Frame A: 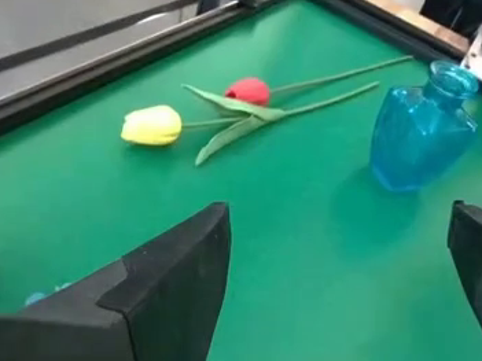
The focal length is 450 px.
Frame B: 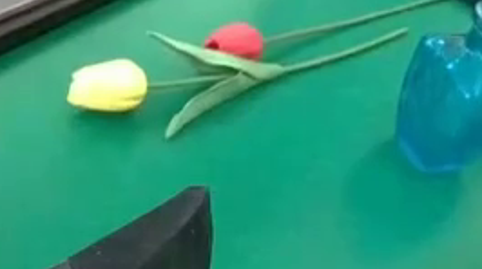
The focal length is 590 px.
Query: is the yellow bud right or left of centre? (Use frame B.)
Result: left
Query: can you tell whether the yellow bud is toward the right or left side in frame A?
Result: left
